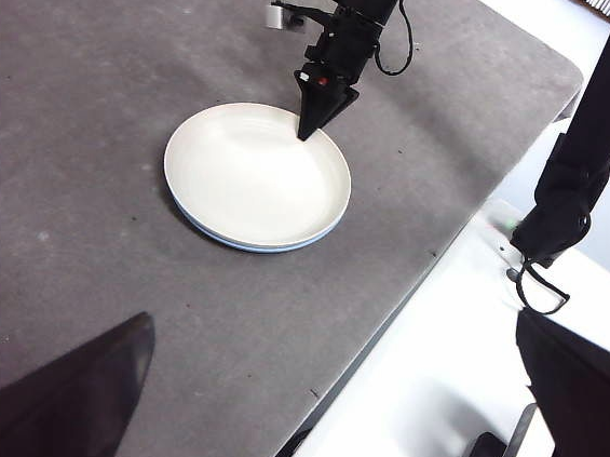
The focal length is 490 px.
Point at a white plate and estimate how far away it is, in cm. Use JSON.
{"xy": [260, 189], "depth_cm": 55.1}
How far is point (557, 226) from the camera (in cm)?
54.1
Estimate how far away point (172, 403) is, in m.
0.404
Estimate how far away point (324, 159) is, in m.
0.594
